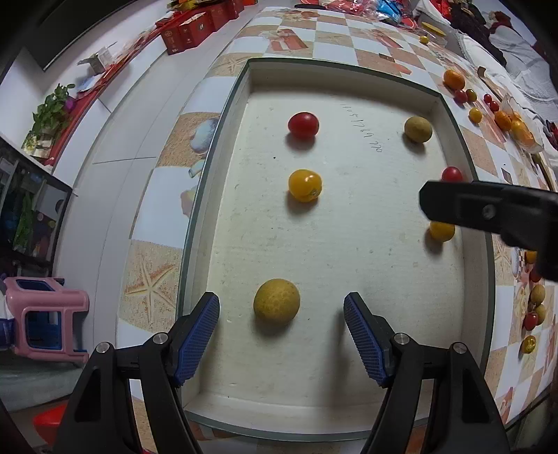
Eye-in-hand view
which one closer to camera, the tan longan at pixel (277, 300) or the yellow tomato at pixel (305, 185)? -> Should be the tan longan.
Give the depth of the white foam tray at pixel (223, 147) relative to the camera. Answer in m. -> Its depth is about 0.142 m.
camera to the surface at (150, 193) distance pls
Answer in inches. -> It's 6.1 in away.
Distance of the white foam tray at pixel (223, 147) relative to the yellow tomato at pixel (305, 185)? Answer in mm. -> The distance is about 67 mm.
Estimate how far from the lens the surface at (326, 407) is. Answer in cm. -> Looks like 11.2 cm.
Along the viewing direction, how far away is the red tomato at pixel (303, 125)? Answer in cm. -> Around 14.5 cm.
